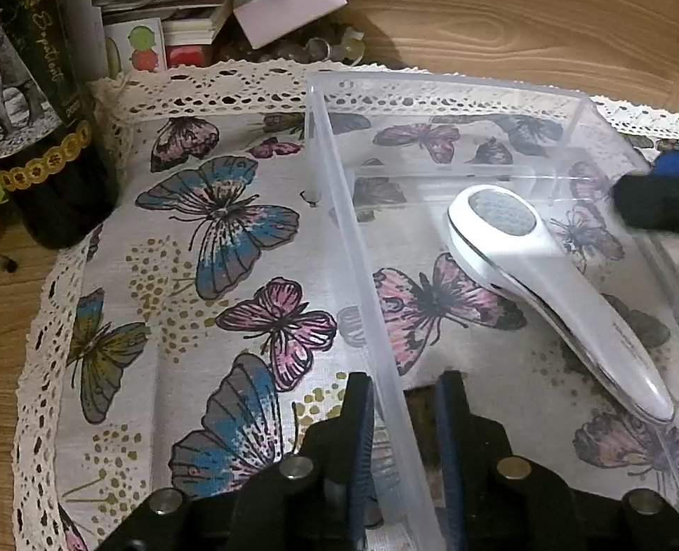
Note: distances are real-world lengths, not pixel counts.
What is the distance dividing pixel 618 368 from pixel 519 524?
130 mm

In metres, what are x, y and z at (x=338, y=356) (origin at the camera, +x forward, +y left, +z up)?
(0.179, 0.001, -0.034)

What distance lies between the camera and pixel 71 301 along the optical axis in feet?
0.642

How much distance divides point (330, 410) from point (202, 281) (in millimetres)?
89

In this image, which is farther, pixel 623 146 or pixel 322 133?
pixel 623 146

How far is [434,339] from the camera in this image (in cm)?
18.7

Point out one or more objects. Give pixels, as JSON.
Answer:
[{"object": "clear plastic bin", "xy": [343, 214]}]

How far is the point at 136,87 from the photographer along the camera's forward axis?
231 mm

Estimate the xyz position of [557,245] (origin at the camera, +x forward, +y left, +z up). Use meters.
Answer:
(0.182, -0.101, 0.014)

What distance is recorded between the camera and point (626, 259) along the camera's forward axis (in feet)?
0.742

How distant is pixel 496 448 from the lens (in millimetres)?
81

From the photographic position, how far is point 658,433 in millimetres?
155

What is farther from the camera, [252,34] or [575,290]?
[252,34]

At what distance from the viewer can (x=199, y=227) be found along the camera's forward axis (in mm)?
222

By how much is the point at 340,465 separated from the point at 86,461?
12.6 centimetres

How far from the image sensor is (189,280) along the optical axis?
0.202 metres

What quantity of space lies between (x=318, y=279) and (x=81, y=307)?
0.125 m

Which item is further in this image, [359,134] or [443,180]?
[443,180]
